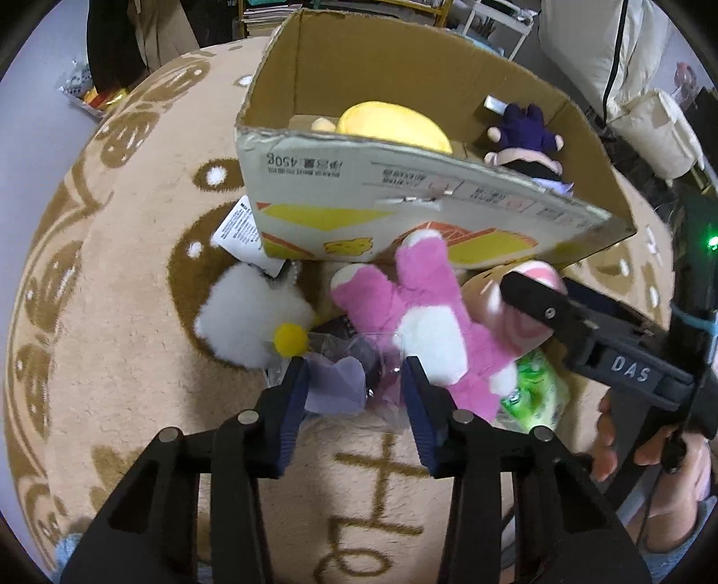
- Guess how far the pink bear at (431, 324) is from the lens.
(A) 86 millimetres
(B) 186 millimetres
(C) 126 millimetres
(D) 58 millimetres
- (C)
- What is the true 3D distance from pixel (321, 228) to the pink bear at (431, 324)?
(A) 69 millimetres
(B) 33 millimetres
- (A)
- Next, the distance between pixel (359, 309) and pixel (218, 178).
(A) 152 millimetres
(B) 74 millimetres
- (A)
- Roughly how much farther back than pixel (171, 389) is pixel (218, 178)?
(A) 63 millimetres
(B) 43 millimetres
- (B)
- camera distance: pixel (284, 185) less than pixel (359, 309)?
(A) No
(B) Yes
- (B)
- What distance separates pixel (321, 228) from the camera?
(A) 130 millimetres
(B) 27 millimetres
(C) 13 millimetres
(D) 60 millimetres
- (A)
